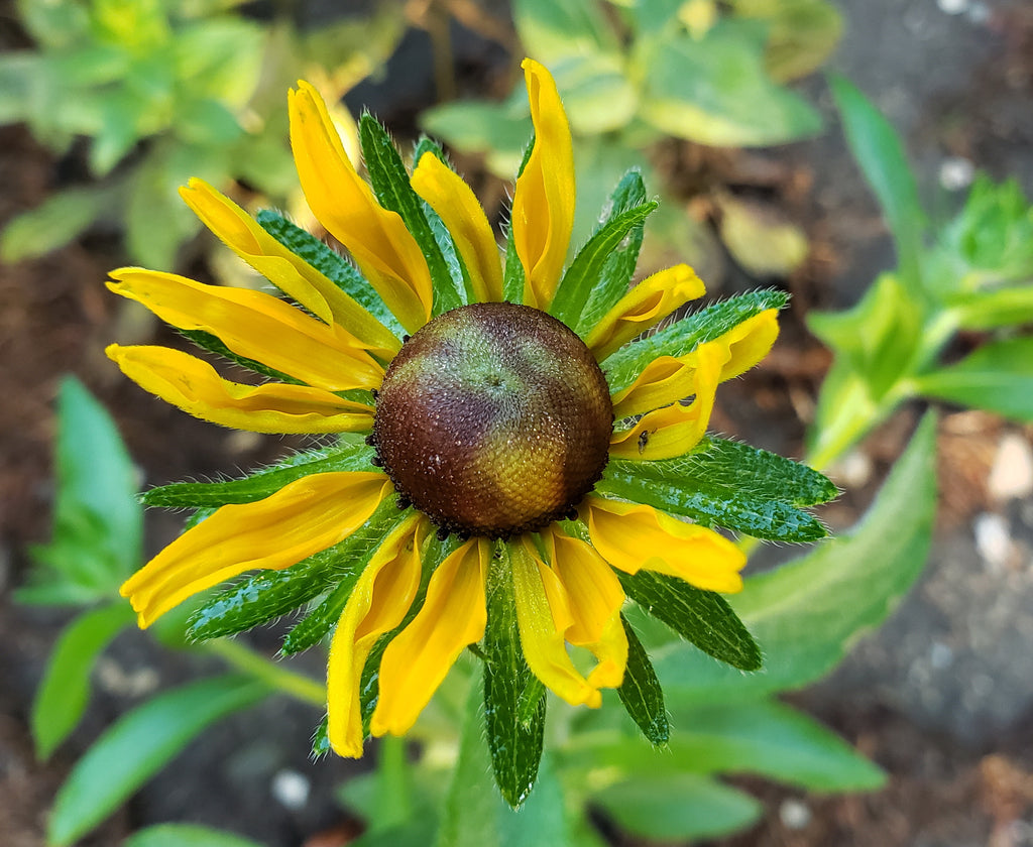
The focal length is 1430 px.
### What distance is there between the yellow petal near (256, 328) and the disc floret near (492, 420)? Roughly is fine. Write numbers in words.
Nineteen millimetres.

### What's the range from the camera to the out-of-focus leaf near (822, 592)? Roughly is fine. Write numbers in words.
One hundred thirty-nine millimetres.

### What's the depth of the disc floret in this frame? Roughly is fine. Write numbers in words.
One hundred five millimetres.

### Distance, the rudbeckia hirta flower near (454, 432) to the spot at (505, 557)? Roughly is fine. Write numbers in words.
Eleven millimetres.

